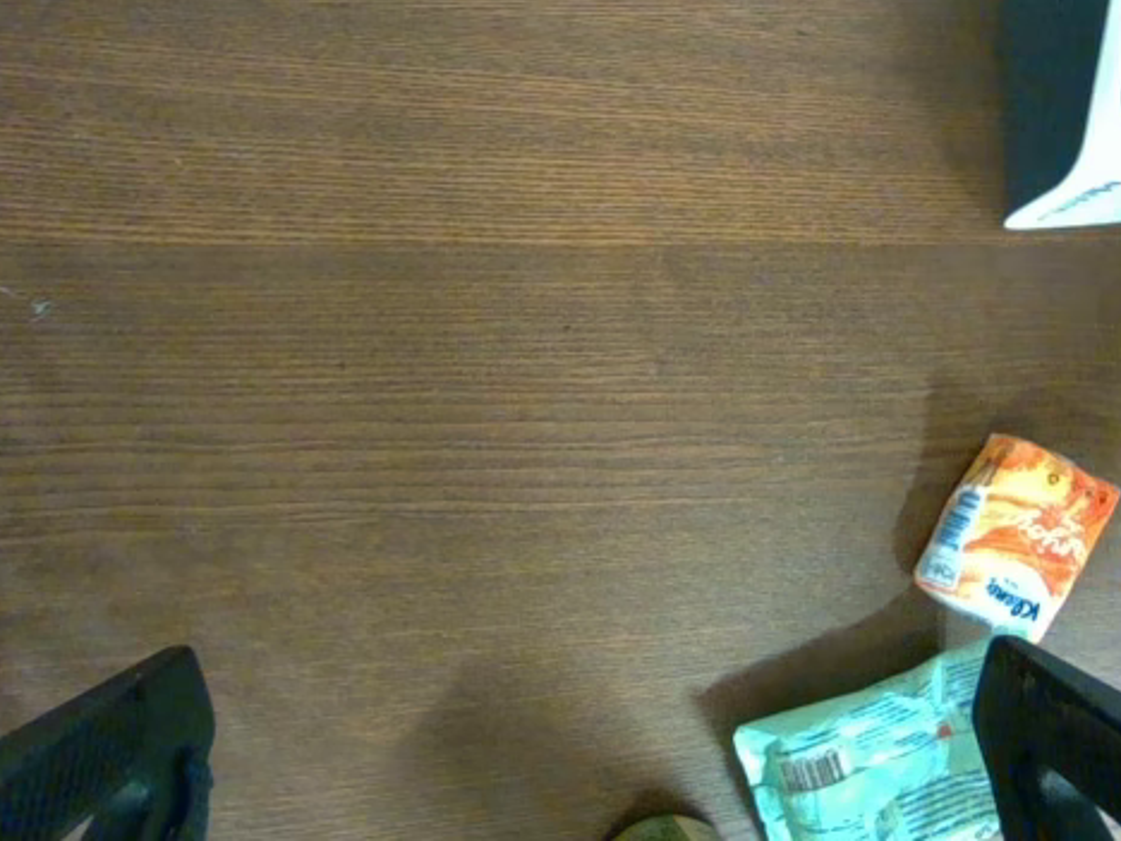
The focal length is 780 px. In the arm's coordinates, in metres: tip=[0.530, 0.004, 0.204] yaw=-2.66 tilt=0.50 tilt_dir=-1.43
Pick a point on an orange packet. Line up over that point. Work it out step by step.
Orange packet: pixel (1031, 506)
Where the gripper would land: (498, 501)
Gap right in the picture ≈ 0.215 m
Gap up in the picture ≈ -0.001 m
Picture right, in the arm's axes = (cos(yaw), sin(yaw)) = (cos(-2.66), sin(-2.66)) = (-0.886, -0.463)
Picture up, in the arm's axes = (-sin(yaw), cos(yaw)) = (0.463, -0.886)
Move = gap right × picture right + gap up × picture up = 0.215 × (-0.886, -0.463) + (-0.001) × (0.463, -0.886) = (-0.191, -0.099) m
Target = tip + move = (0.530, 0.004) + (-0.191, -0.099) = (0.339, -0.095) m
Length of the move = √((-0.191)² + (-0.099)²) = 0.215 m
Lined up already (within 0.02 m)? 0.215 ≥ 0.02, so no
